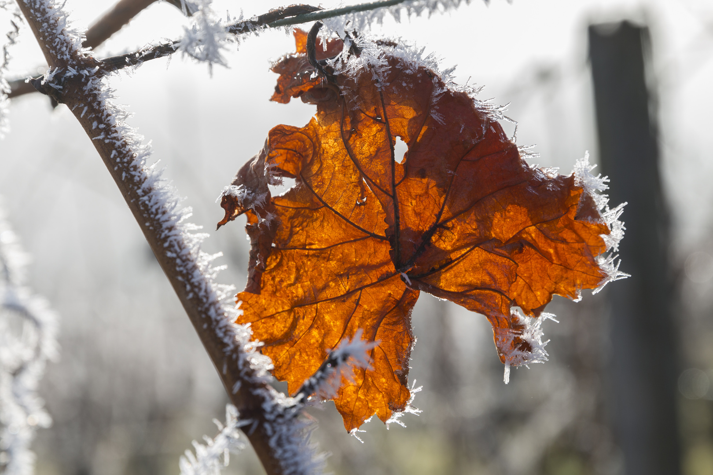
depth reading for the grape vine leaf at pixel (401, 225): 134 mm.
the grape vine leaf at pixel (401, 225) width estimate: 95 mm.
